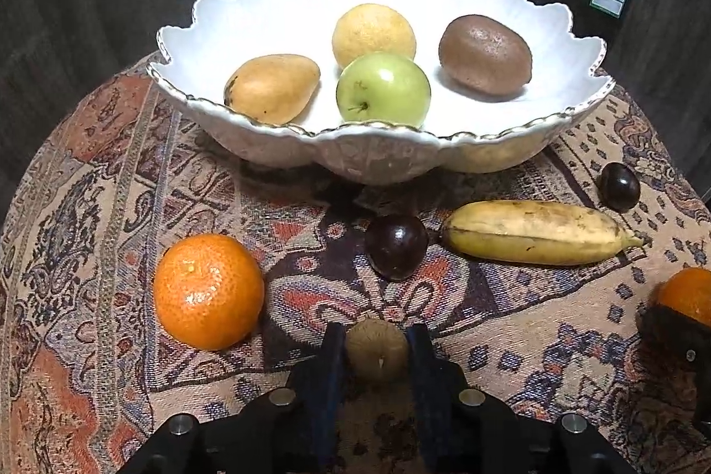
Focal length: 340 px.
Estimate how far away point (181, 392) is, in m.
0.114
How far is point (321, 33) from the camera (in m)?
0.240
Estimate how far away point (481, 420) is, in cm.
6.8
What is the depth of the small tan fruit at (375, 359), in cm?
11.7
